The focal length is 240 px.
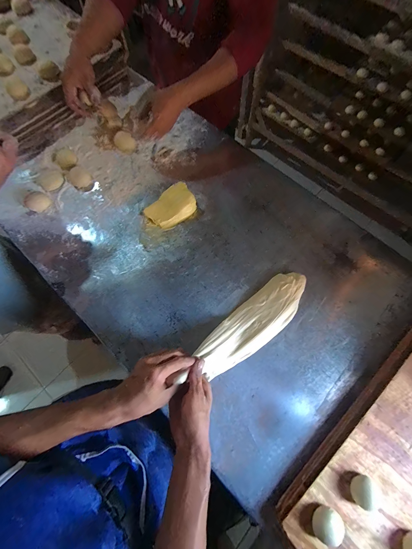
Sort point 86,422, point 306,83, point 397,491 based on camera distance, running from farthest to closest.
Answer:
point 306,83 > point 397,491 > point 86,422

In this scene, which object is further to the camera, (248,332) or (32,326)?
(32,326)

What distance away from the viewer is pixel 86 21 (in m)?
0.622

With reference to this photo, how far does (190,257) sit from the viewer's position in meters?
0.568

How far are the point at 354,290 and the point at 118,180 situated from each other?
2.192 feet

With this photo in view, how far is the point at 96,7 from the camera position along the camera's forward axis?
0.618m

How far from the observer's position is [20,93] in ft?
2.284

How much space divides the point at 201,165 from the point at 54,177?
1.376 feet

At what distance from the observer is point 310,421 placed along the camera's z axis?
0.457 m

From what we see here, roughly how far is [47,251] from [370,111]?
66.76 inches

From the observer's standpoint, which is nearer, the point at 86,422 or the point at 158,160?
the point at 86,422

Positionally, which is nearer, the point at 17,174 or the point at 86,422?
the point at 86,422

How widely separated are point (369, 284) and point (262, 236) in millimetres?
274

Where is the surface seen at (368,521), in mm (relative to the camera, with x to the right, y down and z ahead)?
(258, 393, 376)

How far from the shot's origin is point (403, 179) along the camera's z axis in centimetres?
143.0

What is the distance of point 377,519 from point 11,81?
1.358 metres

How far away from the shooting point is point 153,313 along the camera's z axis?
525 millimetres

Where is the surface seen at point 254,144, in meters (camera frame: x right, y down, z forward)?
(0.398, -1.059, 1.924)

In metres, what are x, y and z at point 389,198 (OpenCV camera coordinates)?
(1.208, -0.501, 1.557)

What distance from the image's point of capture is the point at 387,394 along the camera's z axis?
440 millimetres

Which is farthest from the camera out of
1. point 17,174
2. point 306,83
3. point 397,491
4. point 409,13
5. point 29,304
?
point 306,83

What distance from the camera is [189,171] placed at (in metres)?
0.679

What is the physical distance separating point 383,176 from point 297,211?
4.243ft
